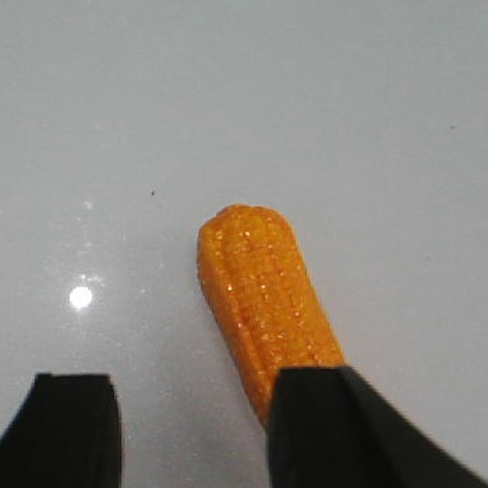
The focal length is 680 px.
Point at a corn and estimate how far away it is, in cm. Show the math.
Location: (253, 271)
Endpoints: (220, 327), (313, 289)
Apparent span = √((313 - 220)² + (327 - 289)²) = 100 px
Actual span ≈ 4.2 cm
Depth = focal length × actual span / apparent span = 680 × 4.2 / 100 = 28.6 cm
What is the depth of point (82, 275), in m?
0.347
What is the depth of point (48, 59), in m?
0.442
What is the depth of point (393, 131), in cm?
37.4
